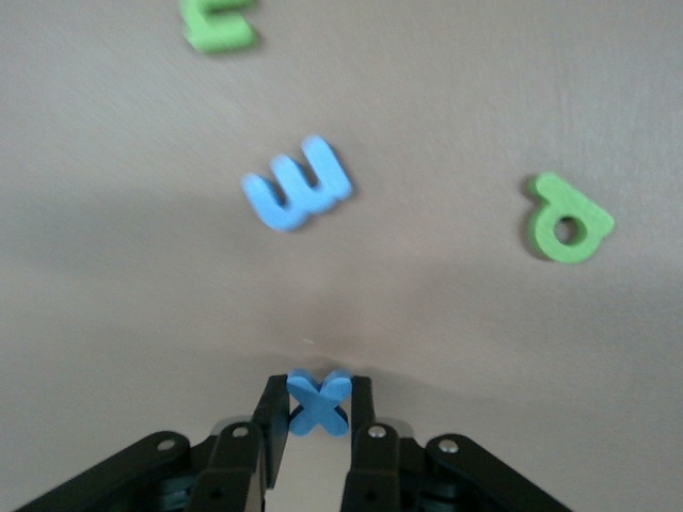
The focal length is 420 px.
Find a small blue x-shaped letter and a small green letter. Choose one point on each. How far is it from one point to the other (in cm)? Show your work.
Small blue x-shaped letter: at (318, 399), depth ≈ 15.8 cm
Small green letter: at (562, 202), depth ≈ 14.5 cm
Difference in the image plane ≈ 11.4 cm
Depth difference = 15.8 − 14.5 = 1.3 cm
Straight-line distance = √(difference in the image plane² + depth difference²) = √(11.4² + 1.3²) = 11.5 cm
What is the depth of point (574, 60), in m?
0.145
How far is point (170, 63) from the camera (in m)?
0.160
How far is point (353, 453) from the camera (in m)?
0.109
